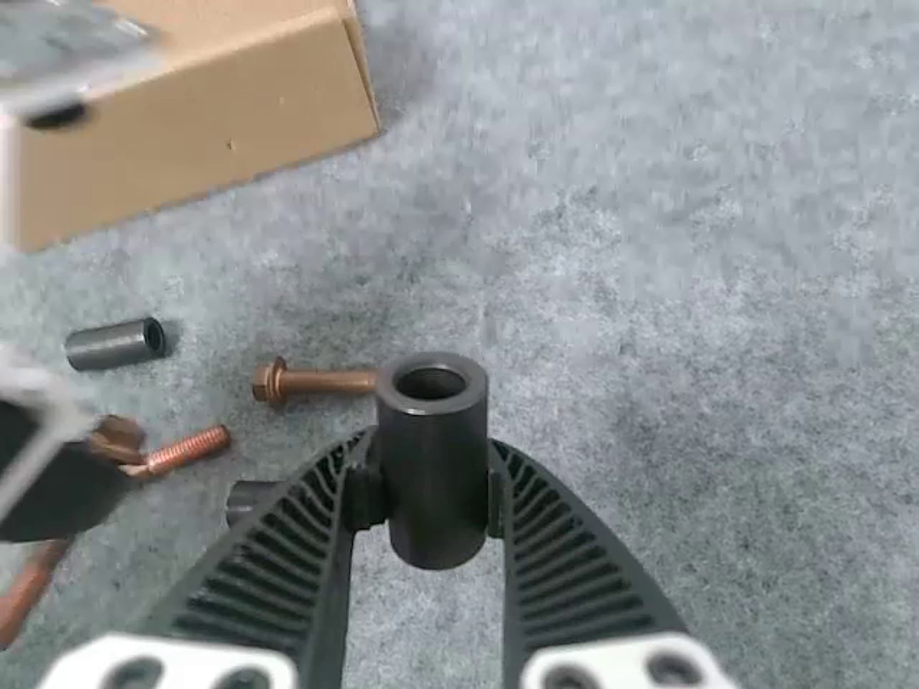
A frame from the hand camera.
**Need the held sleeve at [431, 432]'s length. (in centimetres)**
It measures roughly 4.2 cm.

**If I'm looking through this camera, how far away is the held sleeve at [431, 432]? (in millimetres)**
Depth: 108 mm.

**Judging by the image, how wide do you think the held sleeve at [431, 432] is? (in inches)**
0.8 in, roughly.

